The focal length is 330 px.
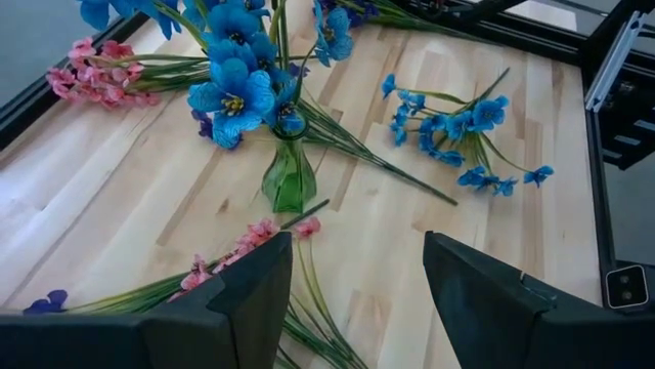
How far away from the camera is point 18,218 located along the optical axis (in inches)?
13.97

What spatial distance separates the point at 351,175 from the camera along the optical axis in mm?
426

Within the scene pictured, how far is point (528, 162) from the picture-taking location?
467 millimetres

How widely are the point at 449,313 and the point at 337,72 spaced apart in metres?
0.48

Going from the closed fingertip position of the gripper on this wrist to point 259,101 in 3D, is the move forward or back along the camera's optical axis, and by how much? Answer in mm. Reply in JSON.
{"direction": "forward", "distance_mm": 25}

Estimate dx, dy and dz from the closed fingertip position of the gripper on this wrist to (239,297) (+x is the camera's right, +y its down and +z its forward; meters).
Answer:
(-0.027, 0.002, -0.046)

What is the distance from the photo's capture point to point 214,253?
1.175 feet

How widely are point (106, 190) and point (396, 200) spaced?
0.34 m

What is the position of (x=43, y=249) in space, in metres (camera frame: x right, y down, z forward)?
(-0.299, 0.064, 0.342)

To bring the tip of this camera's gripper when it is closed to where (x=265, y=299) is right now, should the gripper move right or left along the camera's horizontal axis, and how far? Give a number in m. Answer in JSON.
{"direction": "left", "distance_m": 0.025}

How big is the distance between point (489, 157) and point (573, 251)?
15.5 cm

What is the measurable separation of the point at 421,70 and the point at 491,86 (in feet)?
0.39

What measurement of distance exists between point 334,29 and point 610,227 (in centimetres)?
45.2

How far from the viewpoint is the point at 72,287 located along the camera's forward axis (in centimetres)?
32.6

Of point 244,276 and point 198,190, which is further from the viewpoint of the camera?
point 198,190

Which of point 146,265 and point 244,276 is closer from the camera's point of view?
point 244,276

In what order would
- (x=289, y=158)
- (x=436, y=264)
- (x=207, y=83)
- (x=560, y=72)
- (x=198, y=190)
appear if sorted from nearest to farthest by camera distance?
(x=436, y=264) < (x=207, y=83) < (x=289, y=158) < (x=198, y=190) < (x=560, y=72)

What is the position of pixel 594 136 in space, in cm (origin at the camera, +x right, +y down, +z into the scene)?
(40.6, -7.8, 50.6)

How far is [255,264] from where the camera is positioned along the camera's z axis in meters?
0.08

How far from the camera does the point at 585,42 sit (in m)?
0.57

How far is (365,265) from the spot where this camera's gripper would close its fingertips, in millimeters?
269

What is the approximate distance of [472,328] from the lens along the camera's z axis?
0.08 metres

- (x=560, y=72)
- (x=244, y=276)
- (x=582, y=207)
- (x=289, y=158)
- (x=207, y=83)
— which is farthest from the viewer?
(x=560, y=72)

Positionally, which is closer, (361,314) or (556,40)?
(361,314)

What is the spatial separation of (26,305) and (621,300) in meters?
0.60

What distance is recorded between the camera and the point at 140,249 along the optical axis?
35.2 cm

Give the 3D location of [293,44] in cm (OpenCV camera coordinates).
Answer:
(-6.1, -23.5, 54.3)
